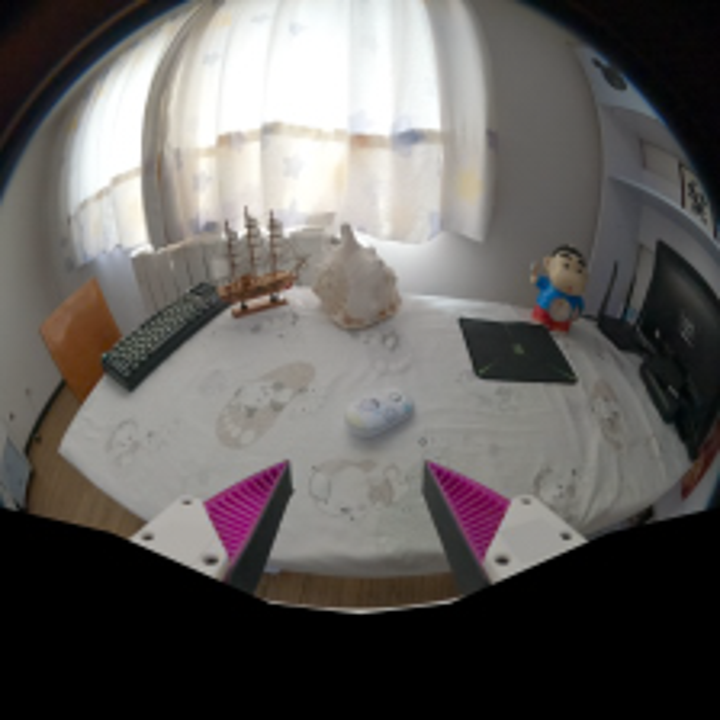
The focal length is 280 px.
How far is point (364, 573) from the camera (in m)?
0.236
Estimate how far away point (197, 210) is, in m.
0.756
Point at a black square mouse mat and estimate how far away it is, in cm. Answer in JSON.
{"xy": [515, 351], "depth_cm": 52.0}
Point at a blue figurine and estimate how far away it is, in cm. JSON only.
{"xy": [564, 287], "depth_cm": 50.8}
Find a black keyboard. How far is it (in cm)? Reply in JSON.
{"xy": [165, 332], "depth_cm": 46.4}
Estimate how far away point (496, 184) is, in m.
0.664
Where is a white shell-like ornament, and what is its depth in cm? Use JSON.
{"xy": [355, 284], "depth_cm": 52.7}
